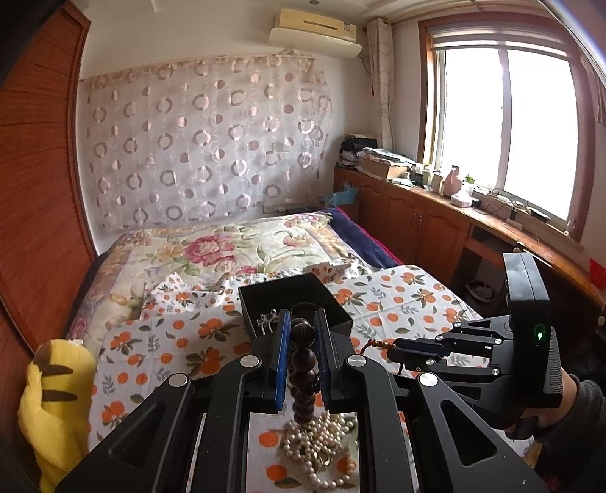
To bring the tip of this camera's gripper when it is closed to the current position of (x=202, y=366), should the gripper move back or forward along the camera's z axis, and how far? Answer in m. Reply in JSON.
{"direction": "forward", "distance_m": 0.145}

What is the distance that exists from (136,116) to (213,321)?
6.537 feet

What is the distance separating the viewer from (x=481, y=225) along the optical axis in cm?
101.2

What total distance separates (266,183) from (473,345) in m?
2.11

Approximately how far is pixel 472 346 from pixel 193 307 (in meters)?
0.73

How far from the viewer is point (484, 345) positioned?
6.09 inches

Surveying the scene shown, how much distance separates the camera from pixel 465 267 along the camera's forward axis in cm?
127.7

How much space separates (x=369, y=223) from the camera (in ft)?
6.36

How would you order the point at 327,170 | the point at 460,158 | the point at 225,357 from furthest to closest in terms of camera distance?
the point at 327,170 > the point at 460,158 > the point at 225,357

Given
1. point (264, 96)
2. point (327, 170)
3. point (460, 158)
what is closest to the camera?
point (460, 158)

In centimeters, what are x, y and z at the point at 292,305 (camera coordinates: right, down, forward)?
(-1.7, 7.8, 38.4)

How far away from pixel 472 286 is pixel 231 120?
2.29 meters

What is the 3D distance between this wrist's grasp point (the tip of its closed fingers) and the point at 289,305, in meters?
0.26

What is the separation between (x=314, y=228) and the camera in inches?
53.74

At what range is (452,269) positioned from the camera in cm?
125.4

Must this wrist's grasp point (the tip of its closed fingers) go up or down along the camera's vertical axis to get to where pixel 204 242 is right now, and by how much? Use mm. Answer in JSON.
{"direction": "up", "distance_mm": 119}

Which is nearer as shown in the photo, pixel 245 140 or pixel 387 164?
pixel 387 164

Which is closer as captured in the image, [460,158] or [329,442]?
[329,442]

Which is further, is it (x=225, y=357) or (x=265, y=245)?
(x=265, y=245)

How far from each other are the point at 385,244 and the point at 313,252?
0.94 meters

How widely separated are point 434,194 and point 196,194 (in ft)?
6.32

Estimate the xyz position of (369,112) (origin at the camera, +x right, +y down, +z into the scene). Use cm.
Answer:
(70.6, -153.8, 205.0)

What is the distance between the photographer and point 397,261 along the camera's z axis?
1.08m

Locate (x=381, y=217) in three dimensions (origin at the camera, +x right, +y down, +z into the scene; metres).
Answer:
(0.636, -0.326, 1.790)

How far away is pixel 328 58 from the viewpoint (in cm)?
163.4

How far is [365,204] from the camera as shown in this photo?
194.7 centimetres

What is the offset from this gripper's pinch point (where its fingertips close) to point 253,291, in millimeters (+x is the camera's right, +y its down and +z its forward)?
(-76, 16, 224)
